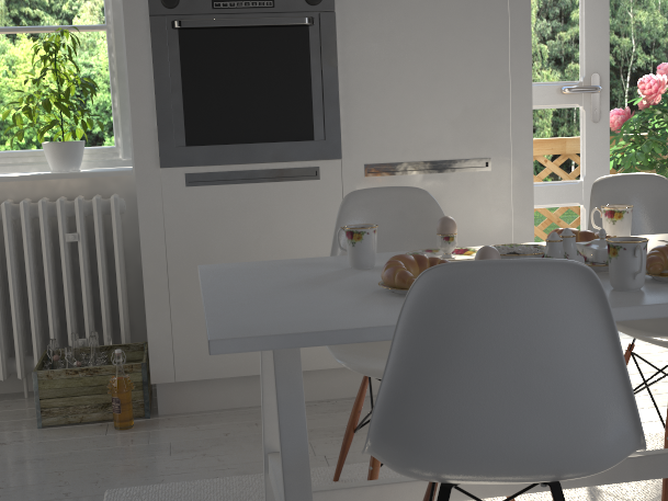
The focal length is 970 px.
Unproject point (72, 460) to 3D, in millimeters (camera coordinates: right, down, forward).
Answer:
(-792, 640, 2965)

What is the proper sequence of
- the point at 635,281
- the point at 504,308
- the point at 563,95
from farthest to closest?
the point at 563,95 > the point at 635,281 > the point at 504,308

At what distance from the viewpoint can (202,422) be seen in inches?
129

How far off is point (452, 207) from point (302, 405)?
67.7 inches

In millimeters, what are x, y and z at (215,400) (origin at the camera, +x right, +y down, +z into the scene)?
(-414, 526, 3408)

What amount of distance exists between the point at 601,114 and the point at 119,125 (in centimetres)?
209

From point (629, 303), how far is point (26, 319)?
8.71 feet

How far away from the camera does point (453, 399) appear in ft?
4.77

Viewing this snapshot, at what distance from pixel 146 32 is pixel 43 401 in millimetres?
1275

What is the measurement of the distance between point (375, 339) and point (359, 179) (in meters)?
1.79

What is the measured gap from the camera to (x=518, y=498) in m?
2.50

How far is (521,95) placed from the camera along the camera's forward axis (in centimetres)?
339

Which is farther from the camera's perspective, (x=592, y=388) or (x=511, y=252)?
(x=511, y=252)

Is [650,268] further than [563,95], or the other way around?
[563,95]

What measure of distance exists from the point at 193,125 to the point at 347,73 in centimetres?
54

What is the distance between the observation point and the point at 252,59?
323cm

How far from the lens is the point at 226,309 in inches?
70.5

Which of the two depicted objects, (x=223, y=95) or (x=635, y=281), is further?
(x=223, y=95)

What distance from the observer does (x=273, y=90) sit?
3253 millimetres

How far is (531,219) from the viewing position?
11.3 feet

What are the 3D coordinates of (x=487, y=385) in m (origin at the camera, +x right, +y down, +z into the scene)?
(0.23, 0.20, 1.44)

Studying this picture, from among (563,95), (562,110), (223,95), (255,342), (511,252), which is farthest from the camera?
(562,110)

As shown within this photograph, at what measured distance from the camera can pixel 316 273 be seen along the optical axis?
7.04 ft
